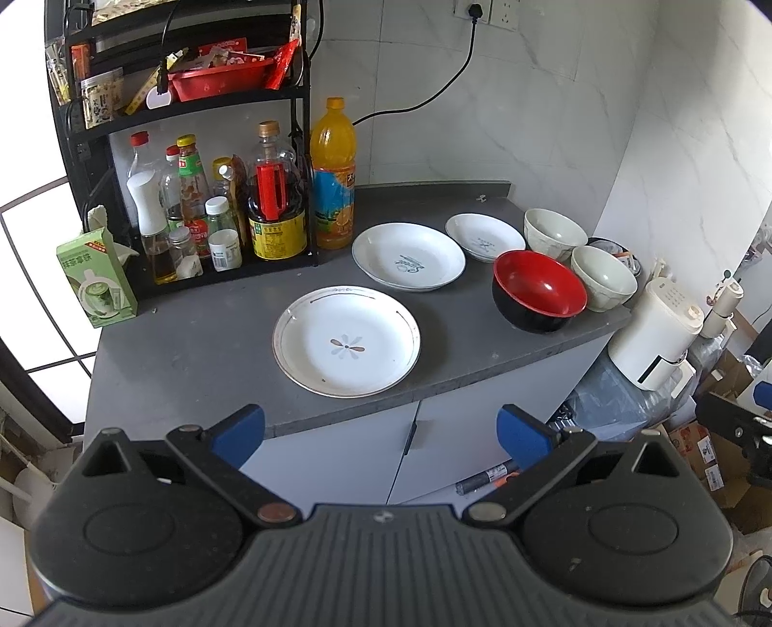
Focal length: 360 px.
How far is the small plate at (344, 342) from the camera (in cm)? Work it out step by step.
True span ≈ 20.6 cm
Edge pixels: (272, 342), (420, 342)
Span in pixels = 420 − 272 = 148 px
Depth = focal length × true span ÷ span in pixels = 360 × 20.6 ÷ 148 = 50.1 cm
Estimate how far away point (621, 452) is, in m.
0.075
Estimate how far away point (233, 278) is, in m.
0.616
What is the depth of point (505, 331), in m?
0.583
